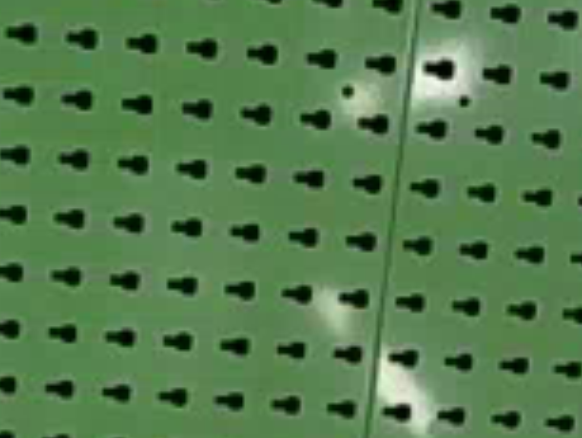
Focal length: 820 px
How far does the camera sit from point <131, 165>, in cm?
About 64cm.
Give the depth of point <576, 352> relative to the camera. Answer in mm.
I'd estimate 685mm.
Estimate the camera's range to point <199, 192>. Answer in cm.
It's about 64cm away.
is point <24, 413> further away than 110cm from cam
no
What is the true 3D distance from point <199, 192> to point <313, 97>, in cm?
It's about 11cm.
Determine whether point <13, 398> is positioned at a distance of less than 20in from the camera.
no
